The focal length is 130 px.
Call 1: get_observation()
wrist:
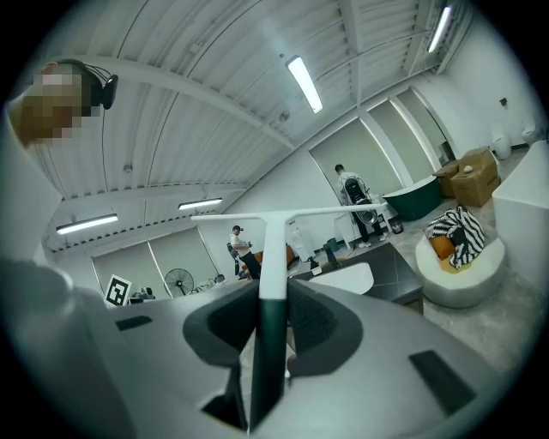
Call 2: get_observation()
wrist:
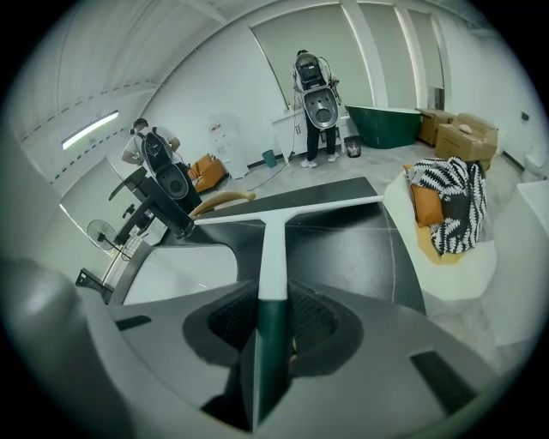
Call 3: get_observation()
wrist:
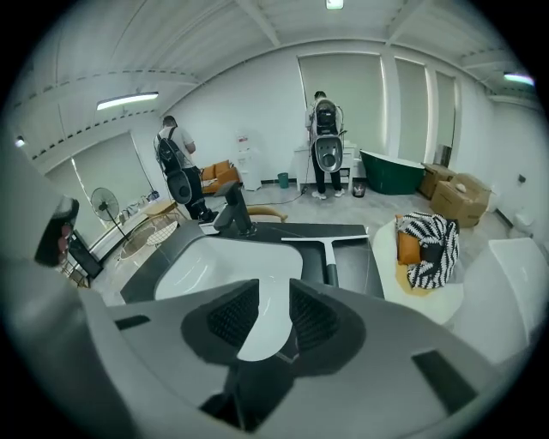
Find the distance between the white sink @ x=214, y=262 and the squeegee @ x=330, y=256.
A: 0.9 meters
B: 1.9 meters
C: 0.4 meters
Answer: C: 0.4 meters
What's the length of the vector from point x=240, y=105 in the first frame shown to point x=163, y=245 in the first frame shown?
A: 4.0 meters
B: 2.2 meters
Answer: A: 4.0 meters
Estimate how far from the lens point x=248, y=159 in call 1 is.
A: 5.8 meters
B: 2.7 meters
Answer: B: 2.7 meters
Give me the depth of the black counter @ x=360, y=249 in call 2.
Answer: 0.1 meters
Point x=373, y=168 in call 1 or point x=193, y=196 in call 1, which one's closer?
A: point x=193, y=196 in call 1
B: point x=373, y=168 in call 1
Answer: B: point x=373, y=168 in call 1
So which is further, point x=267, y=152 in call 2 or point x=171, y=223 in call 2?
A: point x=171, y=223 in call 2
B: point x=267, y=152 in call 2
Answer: B: point x=267, y=152 in call 2
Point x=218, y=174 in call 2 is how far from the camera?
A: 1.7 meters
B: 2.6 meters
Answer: B: 2.6 meters
